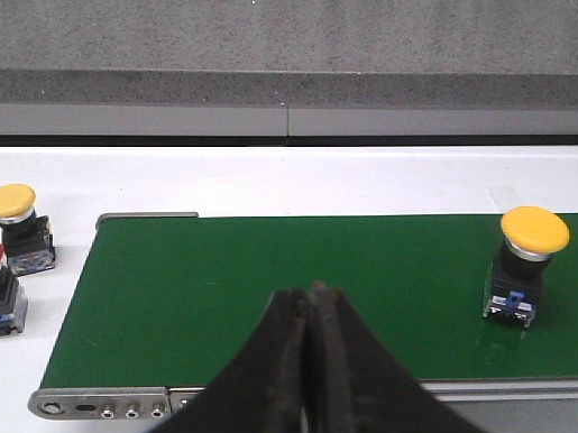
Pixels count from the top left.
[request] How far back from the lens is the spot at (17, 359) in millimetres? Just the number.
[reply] 423
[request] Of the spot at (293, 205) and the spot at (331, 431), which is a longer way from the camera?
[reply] spot at (293, 205)
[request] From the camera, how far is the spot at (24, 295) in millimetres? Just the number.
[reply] 456
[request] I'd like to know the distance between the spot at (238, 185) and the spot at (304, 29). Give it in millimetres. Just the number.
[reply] 213
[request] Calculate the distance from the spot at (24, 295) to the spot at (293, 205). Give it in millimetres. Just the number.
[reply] 251
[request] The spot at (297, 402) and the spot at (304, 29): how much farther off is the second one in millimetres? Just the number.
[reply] 572
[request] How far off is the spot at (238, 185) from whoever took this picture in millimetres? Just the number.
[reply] 579
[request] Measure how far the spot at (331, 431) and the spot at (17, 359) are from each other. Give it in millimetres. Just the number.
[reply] 416
